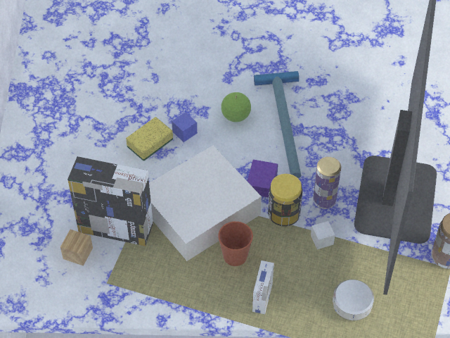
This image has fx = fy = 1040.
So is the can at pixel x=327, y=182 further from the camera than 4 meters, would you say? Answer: nope
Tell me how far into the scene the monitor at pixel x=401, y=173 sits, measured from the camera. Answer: 2.24 meters
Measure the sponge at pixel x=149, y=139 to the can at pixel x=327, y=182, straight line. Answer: 0.44 meters
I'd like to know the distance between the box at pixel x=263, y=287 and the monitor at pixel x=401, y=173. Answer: 0.40 meters
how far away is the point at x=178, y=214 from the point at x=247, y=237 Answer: 0.16 meters
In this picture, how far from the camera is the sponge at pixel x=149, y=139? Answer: 2.44 meters
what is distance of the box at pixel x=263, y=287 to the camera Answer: 2.14 meters
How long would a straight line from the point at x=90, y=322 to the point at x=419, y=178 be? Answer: 0.82 meters
